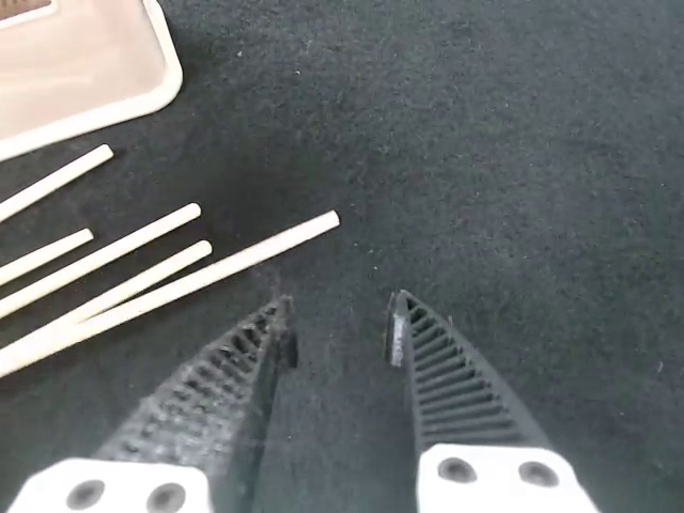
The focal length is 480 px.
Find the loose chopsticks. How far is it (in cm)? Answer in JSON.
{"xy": [156, 275], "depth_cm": 18.5}
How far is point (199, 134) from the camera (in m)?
0.208
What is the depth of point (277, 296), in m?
0.181
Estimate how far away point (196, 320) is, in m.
0.179
